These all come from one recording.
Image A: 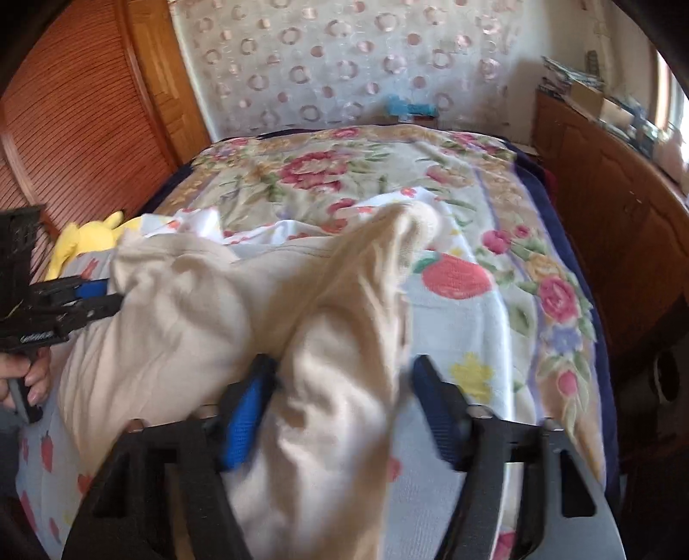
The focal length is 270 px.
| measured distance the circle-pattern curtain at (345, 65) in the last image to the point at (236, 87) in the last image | 0.82 m |
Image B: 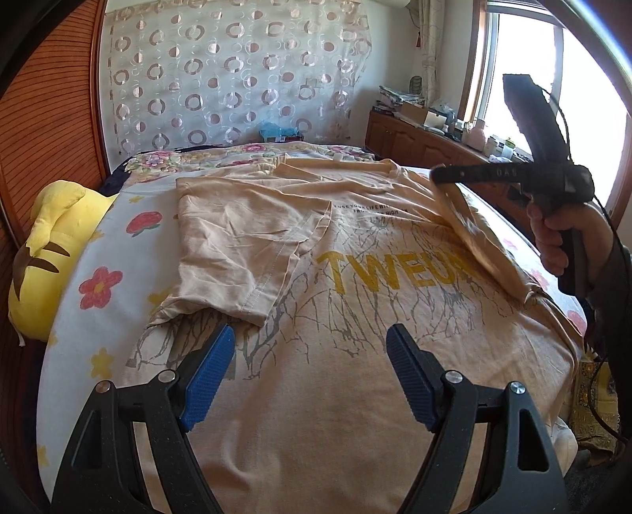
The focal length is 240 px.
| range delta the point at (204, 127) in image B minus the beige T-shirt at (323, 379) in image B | 1.51 m |
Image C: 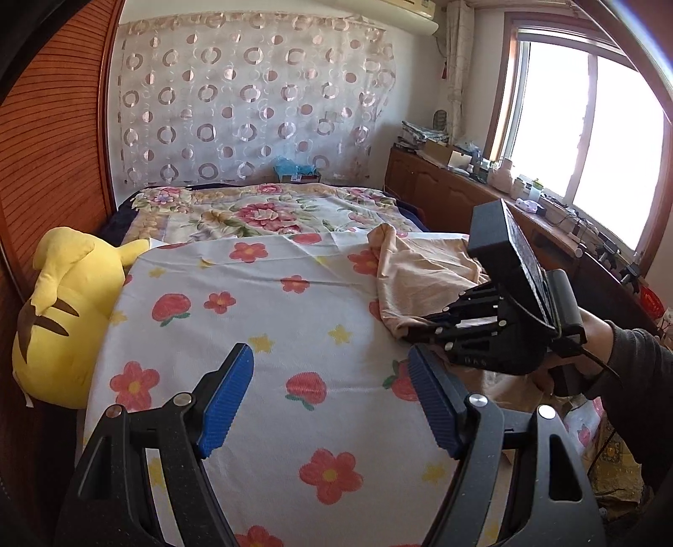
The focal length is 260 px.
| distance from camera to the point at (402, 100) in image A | 1.39 m |
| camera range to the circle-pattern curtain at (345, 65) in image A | 1.24 m |
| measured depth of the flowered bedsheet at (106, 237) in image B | 0.22 m |
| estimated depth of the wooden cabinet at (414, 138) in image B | 1.56 m |
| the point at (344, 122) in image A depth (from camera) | 1.59 m |
